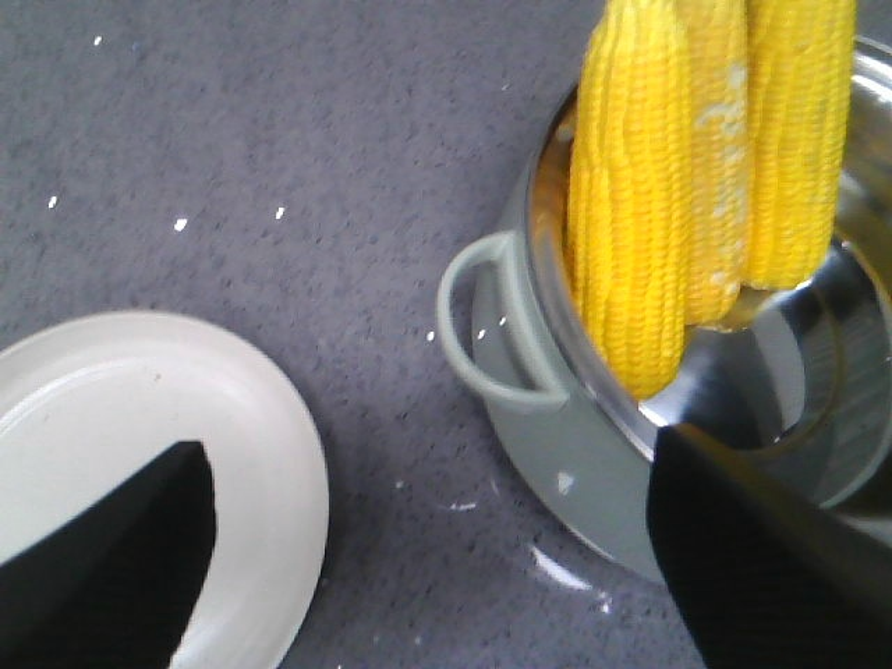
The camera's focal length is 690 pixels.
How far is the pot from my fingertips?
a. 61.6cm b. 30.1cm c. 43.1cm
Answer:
b. 30.1cm
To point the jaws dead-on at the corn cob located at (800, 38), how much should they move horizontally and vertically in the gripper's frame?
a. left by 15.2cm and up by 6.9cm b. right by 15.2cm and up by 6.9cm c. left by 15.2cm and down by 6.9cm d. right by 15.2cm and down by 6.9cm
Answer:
b. right by 15.2cm and up by 6.9cm
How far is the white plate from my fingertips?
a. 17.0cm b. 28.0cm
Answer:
b. 28.0cm
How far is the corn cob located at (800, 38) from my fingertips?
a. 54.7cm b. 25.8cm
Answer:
b. 25.8cm
